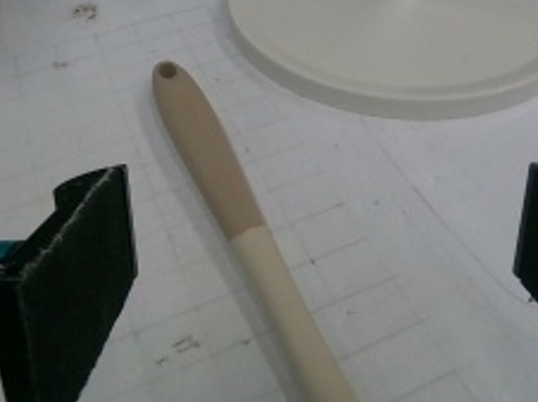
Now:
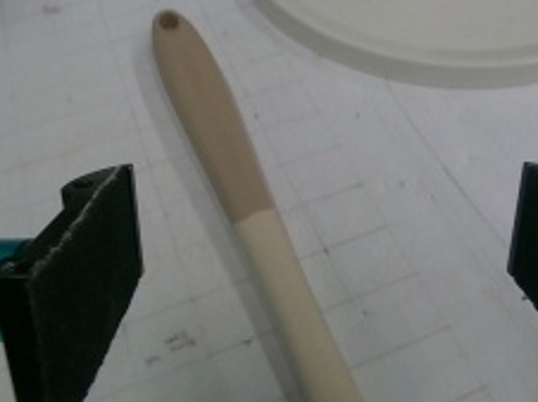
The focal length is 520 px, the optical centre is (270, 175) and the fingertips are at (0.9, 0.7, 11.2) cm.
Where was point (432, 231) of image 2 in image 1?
[404, 241]
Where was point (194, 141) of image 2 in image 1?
[193, 172]
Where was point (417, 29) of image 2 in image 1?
[385, 70]
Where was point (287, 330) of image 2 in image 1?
[283, 329]
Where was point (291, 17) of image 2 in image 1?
[275, 64]
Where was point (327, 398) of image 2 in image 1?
[318, 383]
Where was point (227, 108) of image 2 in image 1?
[221, 142]
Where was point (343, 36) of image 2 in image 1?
[321, 79]
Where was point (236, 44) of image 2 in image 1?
[227, 89]
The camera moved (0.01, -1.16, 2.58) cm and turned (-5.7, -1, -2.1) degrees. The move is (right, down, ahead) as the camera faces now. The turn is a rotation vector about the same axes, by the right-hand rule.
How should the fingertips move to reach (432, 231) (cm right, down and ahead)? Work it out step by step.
Match in image 1: (404, 241)
Lens distortion: small
Corrected for the turn = (404, 241) rotated by (5.7, 1, 2.1) degrees = (411, 194)
Parallax in y = 194 - 231 = -37 px
Pixels from centre = 194 - 175 = 19 px
Depth = (focal length · move down - pixels from centre · move ahead) / parallax = (520 · (-1.16) - 19 · 2.58) / (-37) = (-603.2 - 49.02) / (-37) = -652.22 / (-37) = 17.6 cm
Right of the camera = (x - centre x) · depth / focal length = (432 - 270) · 17.6 / 520 = 5.5 cm
Down from the camera = (y - centre y) · depth / focal length = (231 - 175) · 17.6 / 520 = 1.9 cm
Offset = (right, down, depth) - fingertips = (5.5, 1.9, 17.6) - (0.9, 0.7, 11.2) = (4.6, 1.2, 6.4) cm
If I closed now, would that point be between the fingertips? no
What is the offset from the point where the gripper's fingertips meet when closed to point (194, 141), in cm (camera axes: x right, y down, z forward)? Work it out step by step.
Match in image 1: (193, 172)
Lens distortion: small
Corrected for the turn = (193, 172) rotated by (5.7, 1, 2.1) degrees = (203, 117)
Parallax in y = 117 - 141 = -24 px
Pixels from centre = 117 - 175 = -58 px
Depth = (focal length · move down - pixels from centre · move ahead) / parallax = (520 · (-1.16) - (-58) · 2.58) / (-24) = (-603.2 - (-149.64)) / (-24) = -453.56 / (-24) = 18.9 cm
Right of the camera = (x - centre x) · depth / focal length = (194 - 270) · 18.9 / 520 = -2.8 cm
Down from the camera = (y - centre y) · depth / focal length = (141 - 175) · 18.9 / 520 = -1.2 cm
Offset = (right, down, depth) - fingertips = (-2.8, -1.2, 18.9) - (0.9, 0.7, 11.2) = (-3.7, -1.9, 7.7) cm
If I closed now, would that point be between the fingertips? no
